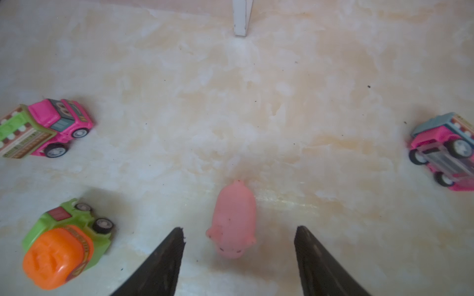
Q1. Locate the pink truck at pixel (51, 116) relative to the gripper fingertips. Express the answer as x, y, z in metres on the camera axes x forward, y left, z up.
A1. (0.029, 0.139, 0.067)

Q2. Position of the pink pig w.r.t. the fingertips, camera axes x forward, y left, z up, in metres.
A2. (0.012, 0.004, -0.005)

